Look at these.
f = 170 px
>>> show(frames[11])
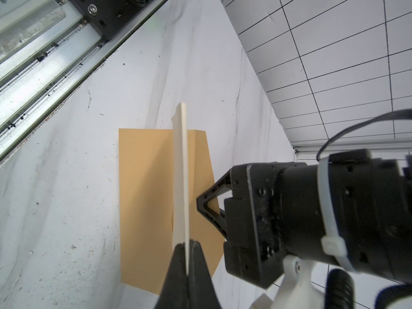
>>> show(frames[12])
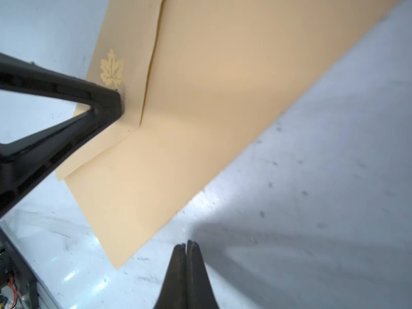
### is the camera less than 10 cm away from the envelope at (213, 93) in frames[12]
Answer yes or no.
yes

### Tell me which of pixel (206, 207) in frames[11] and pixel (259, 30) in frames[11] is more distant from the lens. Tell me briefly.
pixel (259, 30) in frames[11]

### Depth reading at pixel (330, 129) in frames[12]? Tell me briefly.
6.5 cm, roughly.

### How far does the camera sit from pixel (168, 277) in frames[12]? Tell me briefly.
It's about 6.9 cm away.

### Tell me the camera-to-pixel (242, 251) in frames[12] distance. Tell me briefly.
Pixel (242, 251) in frames[12] sits about 8.7 cm away.

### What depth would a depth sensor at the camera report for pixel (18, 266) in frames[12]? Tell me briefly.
It's 24.5 cm away.

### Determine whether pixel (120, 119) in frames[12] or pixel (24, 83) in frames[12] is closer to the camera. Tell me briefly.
Should be pixel (24, 83) in frames[12].

